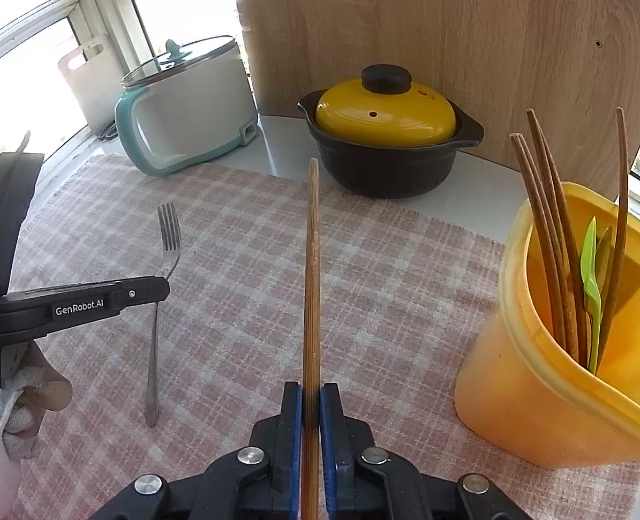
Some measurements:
pixel (537, 271) z-depth: 0.141 m
pixel (549, 140) depth from viewpoint: 0.313 m
depth to pixel (192, 271): 0.306 m
